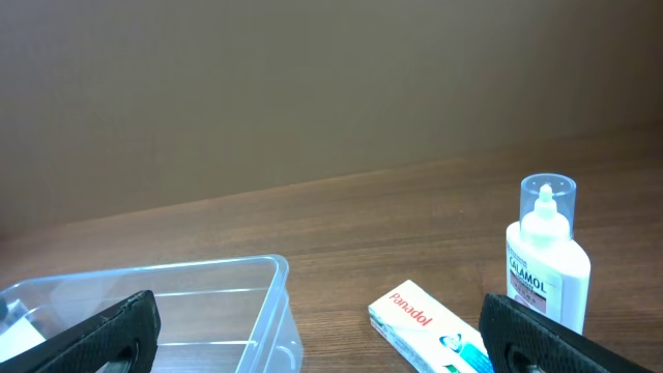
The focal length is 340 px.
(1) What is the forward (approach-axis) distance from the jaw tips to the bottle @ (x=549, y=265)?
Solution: 10.1 centimetres
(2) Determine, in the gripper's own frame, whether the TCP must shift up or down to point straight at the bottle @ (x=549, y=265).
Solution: down
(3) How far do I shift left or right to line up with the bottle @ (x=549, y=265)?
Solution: 14.0 centimetres to the right
